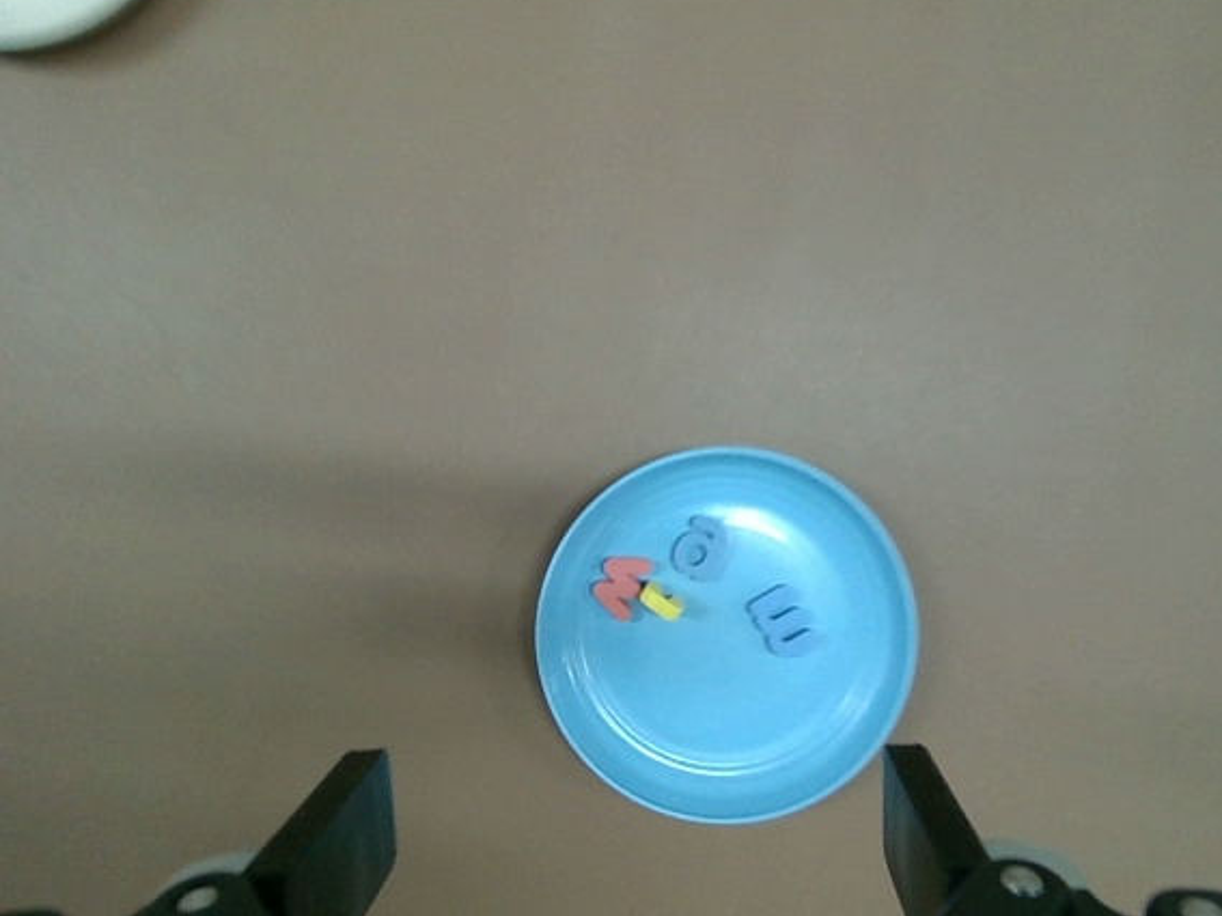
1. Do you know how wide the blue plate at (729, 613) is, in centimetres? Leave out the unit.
19.6
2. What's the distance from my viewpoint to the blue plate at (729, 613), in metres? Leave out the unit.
0.448
